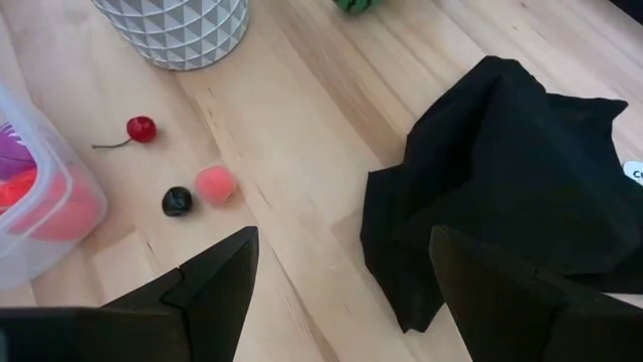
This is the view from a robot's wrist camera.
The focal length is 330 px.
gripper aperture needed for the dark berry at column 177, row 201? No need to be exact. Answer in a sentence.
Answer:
The dark berry at column 177, row 201 is approximately 2 cm in width.
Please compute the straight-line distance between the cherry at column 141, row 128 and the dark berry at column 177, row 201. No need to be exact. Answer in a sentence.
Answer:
The vector from the cherry at column 141, row 128 to the dark berry at column 177, row 201 has a length of 8 cm.
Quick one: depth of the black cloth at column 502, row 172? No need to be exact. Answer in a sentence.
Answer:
From the lens, the black cloth at column 502, row 172 is about 18 cm away.
